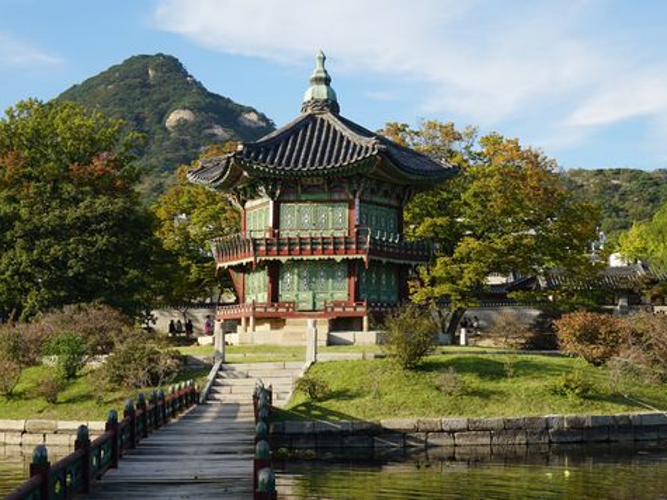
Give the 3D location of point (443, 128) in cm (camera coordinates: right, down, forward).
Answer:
(656, -728, 5386)

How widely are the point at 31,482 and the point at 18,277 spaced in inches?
1389

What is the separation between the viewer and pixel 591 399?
93.2 feet

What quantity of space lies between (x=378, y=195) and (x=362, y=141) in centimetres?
309

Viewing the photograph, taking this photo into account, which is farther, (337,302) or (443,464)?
(337,302)

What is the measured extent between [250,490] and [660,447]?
15.4m

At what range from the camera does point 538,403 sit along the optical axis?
27.8 metres

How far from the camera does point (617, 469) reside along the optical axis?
2166cm

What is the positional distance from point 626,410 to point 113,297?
26.8 metres

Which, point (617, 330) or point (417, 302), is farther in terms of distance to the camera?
point (417, 302)

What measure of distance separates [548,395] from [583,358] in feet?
17.5

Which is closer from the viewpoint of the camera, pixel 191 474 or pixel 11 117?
pixel 191 474

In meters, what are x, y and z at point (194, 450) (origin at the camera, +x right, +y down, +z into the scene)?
(-3.08, 4.44, 20.12)

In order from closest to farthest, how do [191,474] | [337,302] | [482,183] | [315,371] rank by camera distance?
[191,474], [315,371], [337,302], [482,183]

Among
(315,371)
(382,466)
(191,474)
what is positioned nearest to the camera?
(191,474)

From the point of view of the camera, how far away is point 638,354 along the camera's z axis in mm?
31392

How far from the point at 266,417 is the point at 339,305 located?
21.5 meters

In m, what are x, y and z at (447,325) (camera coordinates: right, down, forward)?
(6.91, 4.56, 54.60)

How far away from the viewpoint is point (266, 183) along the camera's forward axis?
43650 mm

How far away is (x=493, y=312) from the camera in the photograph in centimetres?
6200

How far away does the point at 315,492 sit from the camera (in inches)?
741

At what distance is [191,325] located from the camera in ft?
212

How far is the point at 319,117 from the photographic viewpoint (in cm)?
4708
